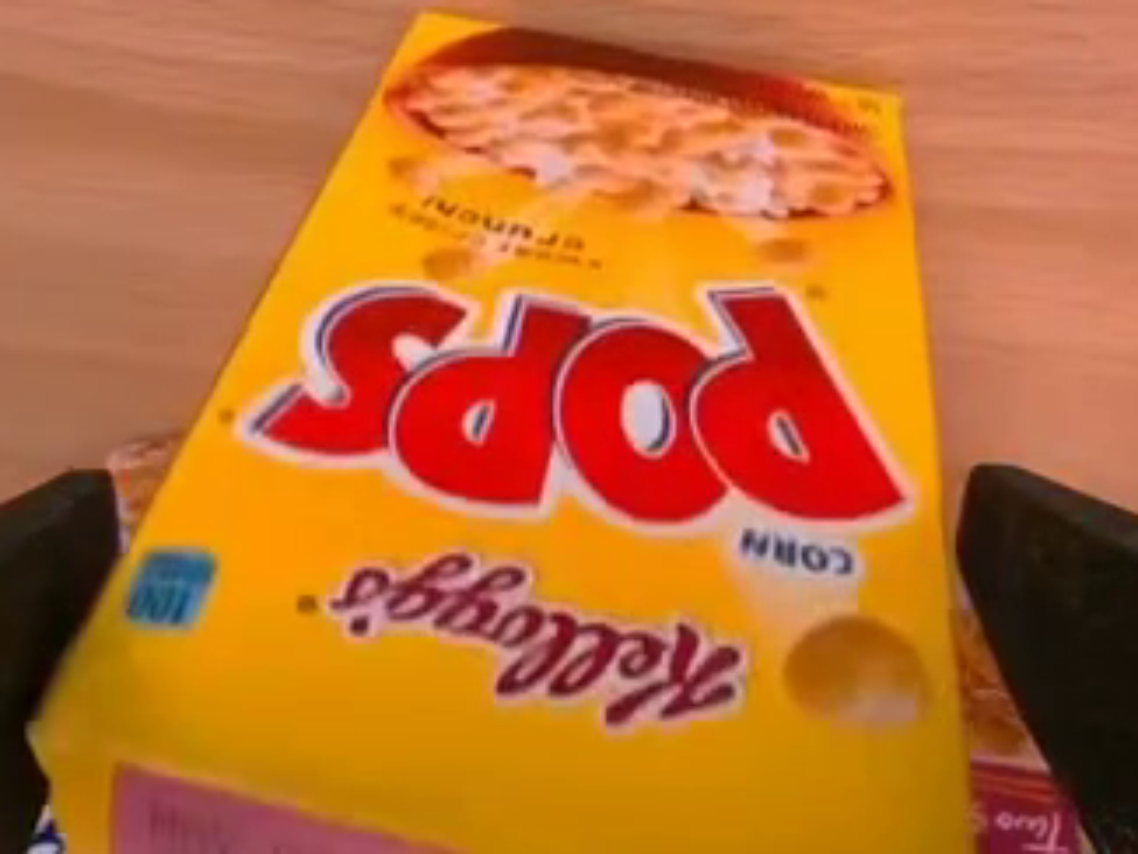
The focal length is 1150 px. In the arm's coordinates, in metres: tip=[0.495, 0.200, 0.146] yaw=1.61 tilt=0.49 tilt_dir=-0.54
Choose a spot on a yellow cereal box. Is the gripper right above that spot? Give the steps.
Yellow cereal box: at (502, 712)
Where the gripper would land: (656, 241)
Gap right in the picture ≈ -0.001 m
Gap up in the picture ≈ 0.009 m (as if seen from straight overhead; perspective puts the point's pixel below the landing spot)
Picture right, in the arm's axes = (cos(yaw), sin(yaw)) = (cos(1.61), sin(1.61)) = (-0.039, 0.999)
Picture up, in the arm's axes = (-sin(yaw), cos(yaw)) = (-0.999, -0.039)
Move = gap right × picture right + gap up × picture up = -0.001 × (-0.039, 0.999) + 0.009 × (-0.999, -0.039) = (-0.009, -0.001) m
Goal = tip + move = (0.495, 0.200) + (-0.009, -0.001) = (0.486, 0.199) m
Distance to move = √((-0.009)² + (-0.001)²) = 0.009 m
Lined up (within 0.02 m)? 0.009 < 0.02, so yes
